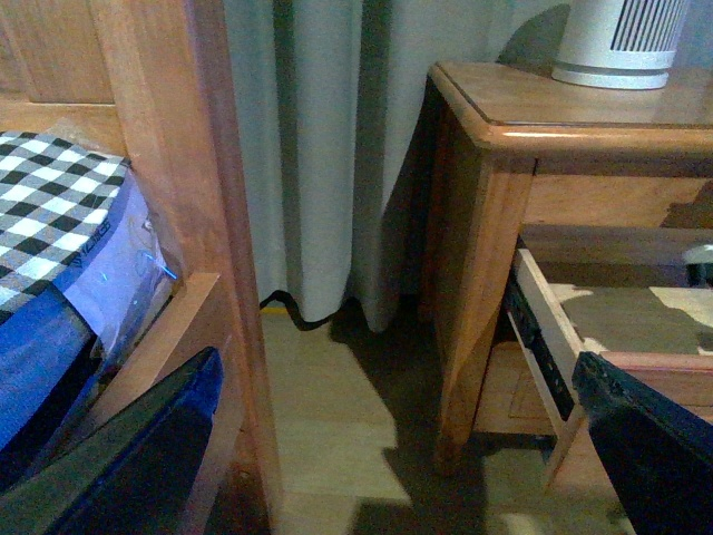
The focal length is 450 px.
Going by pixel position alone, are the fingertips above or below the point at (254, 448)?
above

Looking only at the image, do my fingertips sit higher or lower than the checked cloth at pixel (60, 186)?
lower

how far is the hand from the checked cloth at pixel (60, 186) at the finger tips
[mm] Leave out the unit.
251

